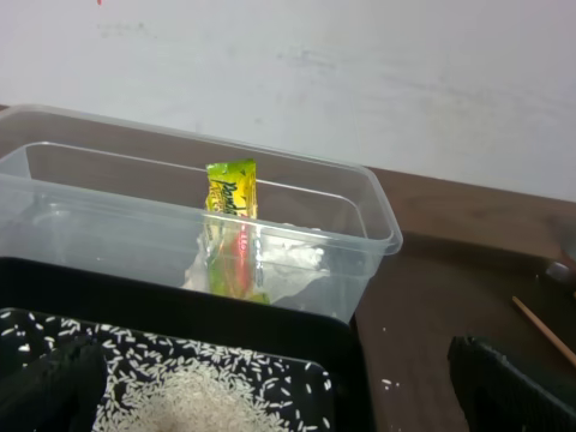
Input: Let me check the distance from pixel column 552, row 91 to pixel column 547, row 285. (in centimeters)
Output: Approximately 31.5 centimeters
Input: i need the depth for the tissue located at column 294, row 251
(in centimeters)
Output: Approximately 25.5 centimeters
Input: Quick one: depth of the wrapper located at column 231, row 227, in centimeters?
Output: Approximately 24.6 centimeters
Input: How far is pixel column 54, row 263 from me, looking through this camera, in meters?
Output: Approximately 0.268 meters
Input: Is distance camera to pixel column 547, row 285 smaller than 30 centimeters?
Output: No
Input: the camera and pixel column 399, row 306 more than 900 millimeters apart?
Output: No
